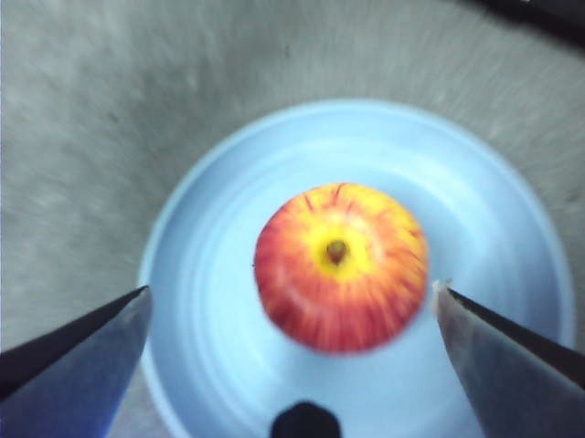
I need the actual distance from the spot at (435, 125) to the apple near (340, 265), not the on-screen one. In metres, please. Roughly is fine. 0.12
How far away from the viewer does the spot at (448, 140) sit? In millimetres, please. 218
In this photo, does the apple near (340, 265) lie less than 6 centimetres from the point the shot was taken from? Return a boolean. false
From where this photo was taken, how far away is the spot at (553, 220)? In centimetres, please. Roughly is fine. 22
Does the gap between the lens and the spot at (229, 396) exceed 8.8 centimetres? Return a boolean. false
